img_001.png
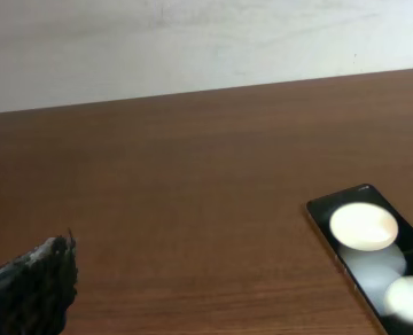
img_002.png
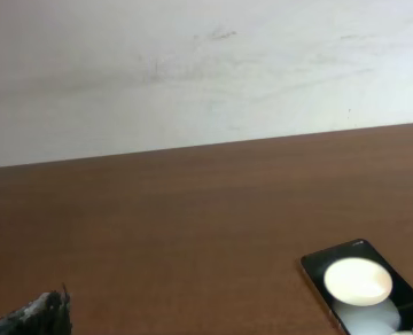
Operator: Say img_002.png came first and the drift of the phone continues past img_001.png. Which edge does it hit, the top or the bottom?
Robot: the top
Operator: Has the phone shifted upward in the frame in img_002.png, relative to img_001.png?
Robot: no
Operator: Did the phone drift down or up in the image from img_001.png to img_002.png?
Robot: down
